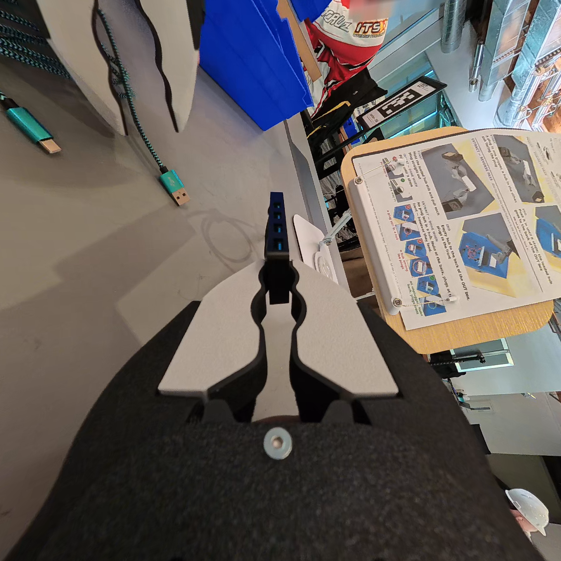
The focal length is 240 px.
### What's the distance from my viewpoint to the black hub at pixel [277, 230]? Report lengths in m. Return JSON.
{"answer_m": 0.133}

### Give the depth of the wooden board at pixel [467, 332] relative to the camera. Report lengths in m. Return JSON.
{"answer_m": 0.327}

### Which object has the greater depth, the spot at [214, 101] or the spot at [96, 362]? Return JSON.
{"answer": "spot at [214, 101]"}

